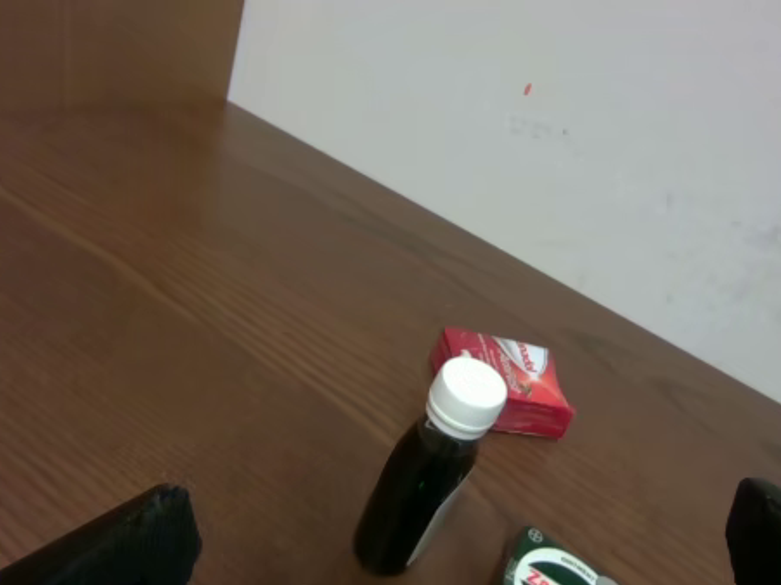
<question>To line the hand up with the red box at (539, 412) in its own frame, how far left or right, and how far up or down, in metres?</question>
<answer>right by 0.060 and down by 0.153</answer>
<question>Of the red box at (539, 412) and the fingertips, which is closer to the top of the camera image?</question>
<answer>the red box at (539, 412)</answer>
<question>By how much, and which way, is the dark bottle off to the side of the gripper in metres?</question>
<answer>left by 0.006</answer>
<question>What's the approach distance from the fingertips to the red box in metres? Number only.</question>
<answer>0.238</answer>
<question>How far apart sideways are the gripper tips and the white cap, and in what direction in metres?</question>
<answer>right by 0.007</answer>
